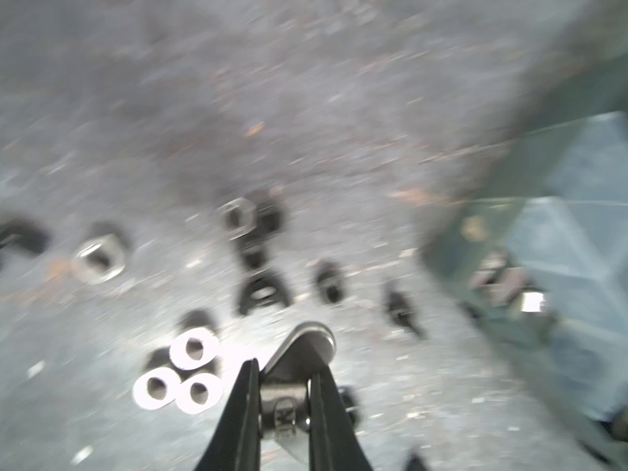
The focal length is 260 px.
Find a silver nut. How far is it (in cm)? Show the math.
Position in the image: (99, 259)
Edge pixels: (92, 238), (106, 280)
Size in pixels = sqrt((106 - 92)^2 + (280 - 238)^2) = 44 px
Actual size ≈ 2.5 cm
Distance from the camera = focal length * actual size / size in pixels = 260 * 2.5 / 44 = 14.8 cm
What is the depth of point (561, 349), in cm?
22.9
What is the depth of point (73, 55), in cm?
14.9
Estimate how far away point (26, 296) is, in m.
0.153
